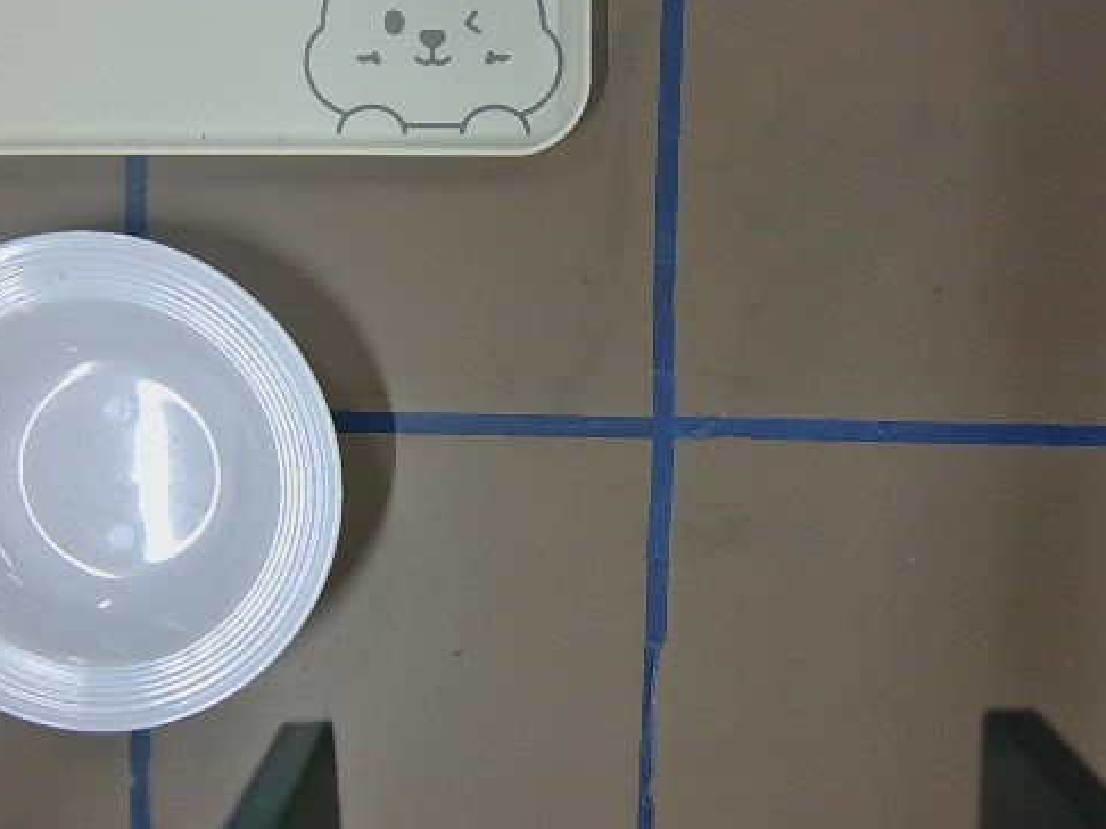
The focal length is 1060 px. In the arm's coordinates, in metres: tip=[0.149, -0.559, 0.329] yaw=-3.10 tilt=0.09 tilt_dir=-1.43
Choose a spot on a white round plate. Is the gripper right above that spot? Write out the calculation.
White round plate: pixel (96, 465)
Where the gripper would land: (613, 475)
Offset right in the image: about -0.240 m
Offset up in the image: about 0.010 m
Image right, in the arm's axes = (cos(yaw), sin(yaw)) = (cos(-3.10), sin(-3.10)) = (-0.999, -0.042)
Image up, in the arm's axes = (-sin(yaw), cos(yaw)) = (0.042, -0.999)
Move = offset right * image right + offset up * image up = -0.240 * (-0.999, -0.042) + 0.010 * (0.042, -0.999) = (0.240, 0.000) m
Goal = tip + move = (0.149, -0.559) + (0.240, 0.000) = (0.389, -0.559) m
Distance to move = sqrt(0.240^2 + 0.000^2) = 0.240 m
Lined up (within 0.02 m)? 0.240 >= 0.02, so no
